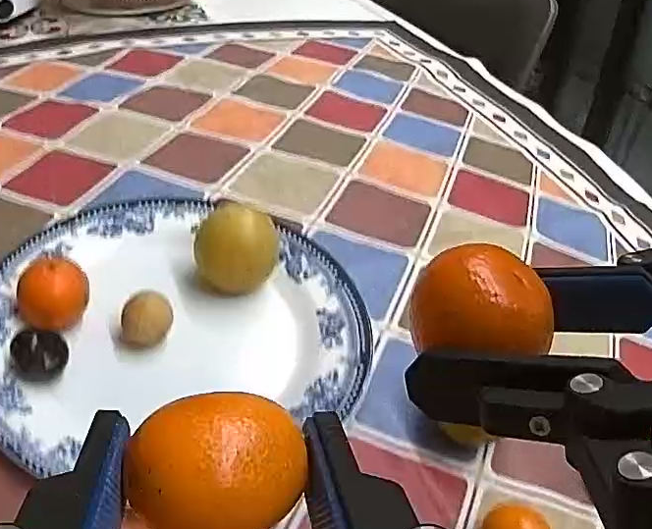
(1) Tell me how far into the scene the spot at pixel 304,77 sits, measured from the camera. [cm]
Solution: roughly 62.1 centimetres
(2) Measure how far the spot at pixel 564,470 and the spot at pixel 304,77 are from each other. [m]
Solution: roughly 0.473 metres
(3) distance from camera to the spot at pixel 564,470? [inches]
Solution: roughly 11.4 inches
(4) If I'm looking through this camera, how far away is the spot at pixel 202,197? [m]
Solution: roughly 0.422 metres
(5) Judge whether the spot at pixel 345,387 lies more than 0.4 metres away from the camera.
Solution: no
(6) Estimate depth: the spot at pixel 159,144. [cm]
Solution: roughly 47.2 centimetres
